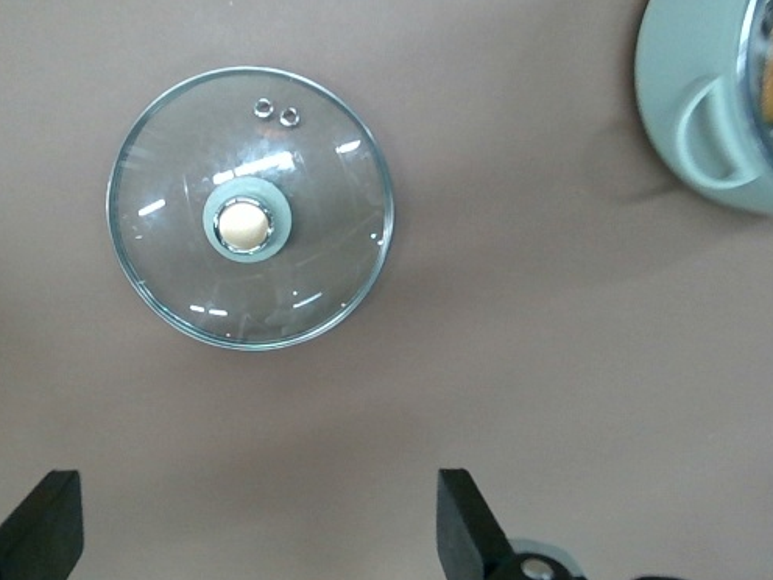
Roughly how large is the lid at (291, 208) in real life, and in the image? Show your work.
Physical size ≈ 23.9 cm
Edges: (108, 208), (391, 208)
Size in the image = 391 - 108 = 283 px
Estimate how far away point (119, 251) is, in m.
0.515
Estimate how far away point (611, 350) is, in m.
0.538
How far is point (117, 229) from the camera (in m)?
0.513
